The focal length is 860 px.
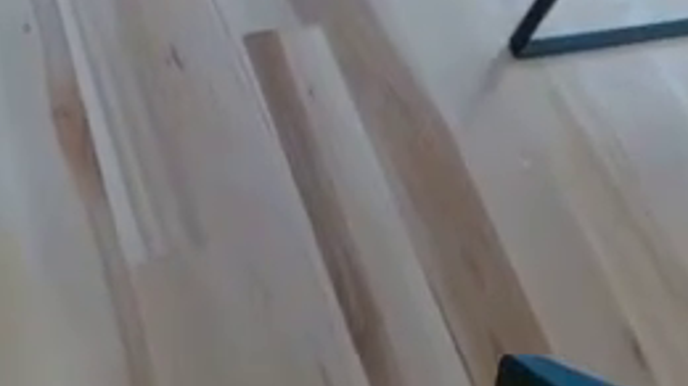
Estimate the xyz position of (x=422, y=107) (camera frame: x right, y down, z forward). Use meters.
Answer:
(0.037, -0.043, 0.452)

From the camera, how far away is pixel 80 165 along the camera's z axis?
381 millimetres

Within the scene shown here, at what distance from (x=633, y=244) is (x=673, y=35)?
0.142 meters

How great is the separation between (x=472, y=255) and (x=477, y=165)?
0.166ft

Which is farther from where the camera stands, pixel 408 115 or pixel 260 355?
pixel 408 115

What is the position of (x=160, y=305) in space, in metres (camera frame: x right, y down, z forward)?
(-0.079, 0.048, 0.360)

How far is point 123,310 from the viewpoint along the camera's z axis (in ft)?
1.159

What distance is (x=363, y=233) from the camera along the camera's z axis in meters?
0.405

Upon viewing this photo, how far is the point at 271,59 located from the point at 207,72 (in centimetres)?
3.5

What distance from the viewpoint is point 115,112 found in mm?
400

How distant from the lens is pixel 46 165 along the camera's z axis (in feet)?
1.234

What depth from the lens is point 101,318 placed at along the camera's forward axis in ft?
1.146

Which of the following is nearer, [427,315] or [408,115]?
[427,315]

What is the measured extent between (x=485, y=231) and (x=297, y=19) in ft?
0.477

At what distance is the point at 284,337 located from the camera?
370mm

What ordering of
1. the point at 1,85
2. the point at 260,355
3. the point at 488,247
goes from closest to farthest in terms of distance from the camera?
the point at 260,355, the point at 1,85, the point at 488,247

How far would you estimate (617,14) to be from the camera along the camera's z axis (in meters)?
0.520

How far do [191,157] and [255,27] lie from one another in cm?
8.7

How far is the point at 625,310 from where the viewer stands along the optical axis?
425 millimetres

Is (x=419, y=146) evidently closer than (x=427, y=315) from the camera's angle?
No

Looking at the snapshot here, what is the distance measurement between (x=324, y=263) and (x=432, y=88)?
120mm

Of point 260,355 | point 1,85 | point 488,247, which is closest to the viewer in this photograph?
point 260,355

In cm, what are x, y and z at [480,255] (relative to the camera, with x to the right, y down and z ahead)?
(6.1, 3.0, 41.7)
